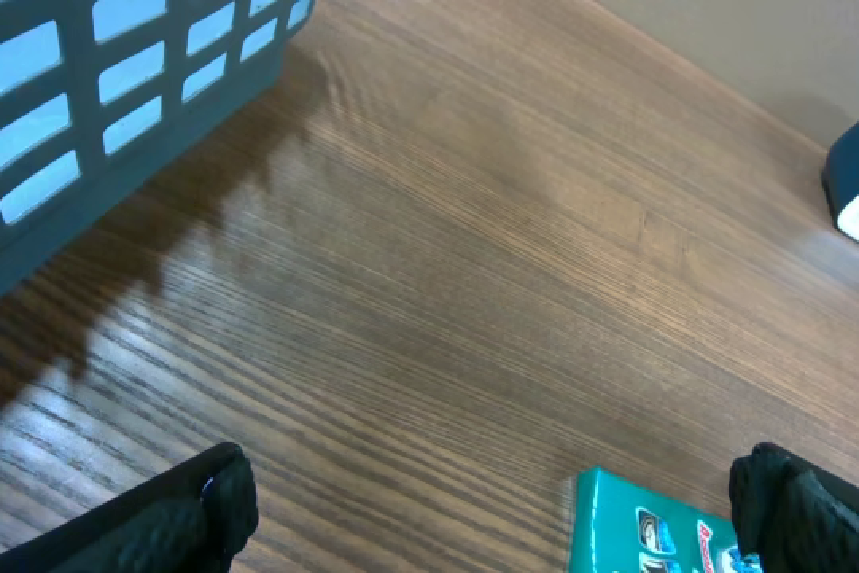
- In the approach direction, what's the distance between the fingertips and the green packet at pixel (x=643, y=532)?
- 7.1cm.
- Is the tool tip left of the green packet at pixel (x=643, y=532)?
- Yes.
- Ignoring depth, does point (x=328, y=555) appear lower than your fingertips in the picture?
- Yes.
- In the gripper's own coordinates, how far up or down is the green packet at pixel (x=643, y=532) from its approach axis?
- Down: 10.6cm.
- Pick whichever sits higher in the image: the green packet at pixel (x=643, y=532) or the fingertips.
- The fingertips.
